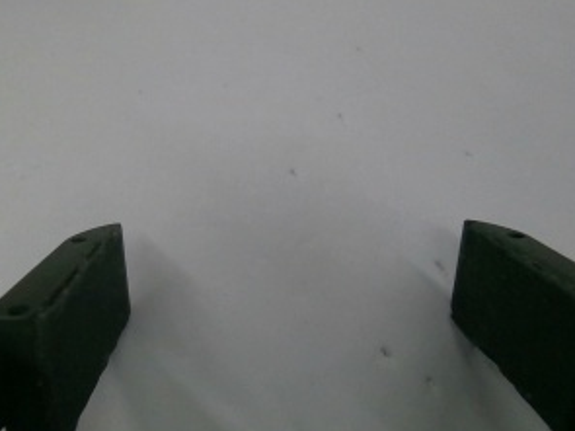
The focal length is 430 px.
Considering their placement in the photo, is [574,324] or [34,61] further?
[34,61]

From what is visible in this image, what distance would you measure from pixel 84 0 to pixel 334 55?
0.382 ft

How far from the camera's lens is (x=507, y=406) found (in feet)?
0.398

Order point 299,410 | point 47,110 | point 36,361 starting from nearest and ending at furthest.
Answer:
point 36,361 → point 299,410 → point 47,110

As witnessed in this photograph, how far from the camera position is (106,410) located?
0.332ft

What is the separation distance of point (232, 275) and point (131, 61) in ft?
0.338

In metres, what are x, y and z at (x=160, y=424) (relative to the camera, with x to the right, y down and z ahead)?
(-0.035, 0.058, 0.115)

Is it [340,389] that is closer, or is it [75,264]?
[75,264]

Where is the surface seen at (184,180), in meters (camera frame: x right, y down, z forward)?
(-0.037, -0.013, 0.149)

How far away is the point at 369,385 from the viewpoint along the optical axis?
12.4 centimetres

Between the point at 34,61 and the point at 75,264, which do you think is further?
the point at 34,61

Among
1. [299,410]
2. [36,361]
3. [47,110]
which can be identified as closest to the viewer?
[36,361]

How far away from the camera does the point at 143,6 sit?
18.7 cm

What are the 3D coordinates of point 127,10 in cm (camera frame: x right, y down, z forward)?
(-7.2, -9.2, 18.5)

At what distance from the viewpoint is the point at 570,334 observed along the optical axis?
72 millimetres

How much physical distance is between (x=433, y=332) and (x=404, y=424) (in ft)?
0.088

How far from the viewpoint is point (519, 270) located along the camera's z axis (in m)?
0.083

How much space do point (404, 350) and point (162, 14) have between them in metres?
0.168

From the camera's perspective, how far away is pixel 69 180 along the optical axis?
14.5cm

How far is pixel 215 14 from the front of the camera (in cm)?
18.7

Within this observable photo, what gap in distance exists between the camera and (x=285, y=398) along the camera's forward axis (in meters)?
0.121

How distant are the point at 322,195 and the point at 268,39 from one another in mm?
79

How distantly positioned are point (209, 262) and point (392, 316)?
6.0cm
